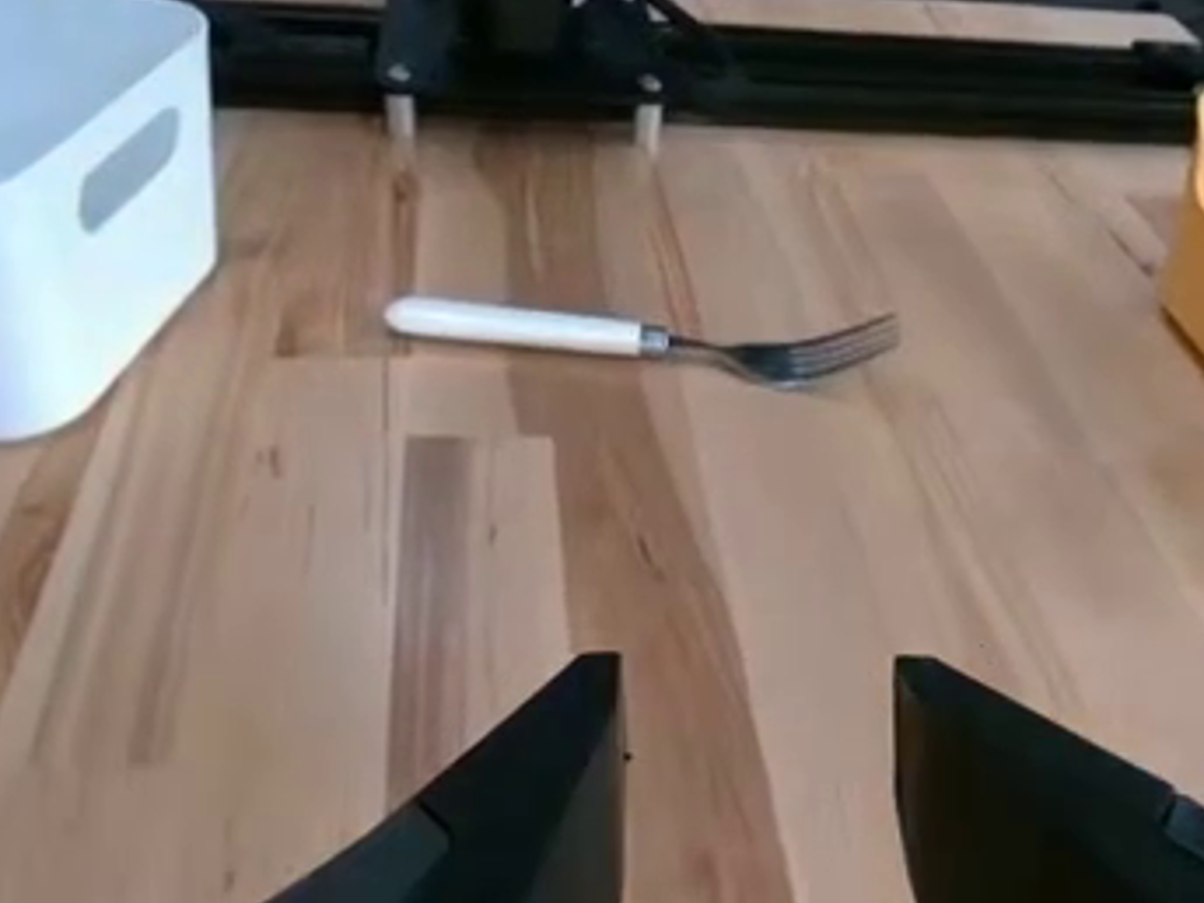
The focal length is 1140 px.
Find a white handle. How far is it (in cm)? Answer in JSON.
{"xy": [428, 320], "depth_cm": 37.8}
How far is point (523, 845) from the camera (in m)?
0.067
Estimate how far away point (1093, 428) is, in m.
0.381
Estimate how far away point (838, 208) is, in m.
0.480
